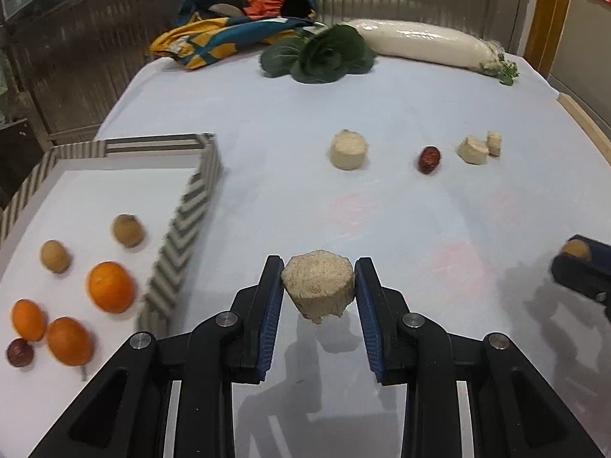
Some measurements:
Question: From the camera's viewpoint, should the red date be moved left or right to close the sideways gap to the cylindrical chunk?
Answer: Left.

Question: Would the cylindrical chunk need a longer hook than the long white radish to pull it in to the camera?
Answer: No.

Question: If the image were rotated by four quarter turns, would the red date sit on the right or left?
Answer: Right.

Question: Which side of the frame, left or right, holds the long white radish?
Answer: Right.

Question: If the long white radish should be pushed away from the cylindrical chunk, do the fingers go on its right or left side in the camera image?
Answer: Left.

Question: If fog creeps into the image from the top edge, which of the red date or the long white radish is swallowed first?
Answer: The long white radish.

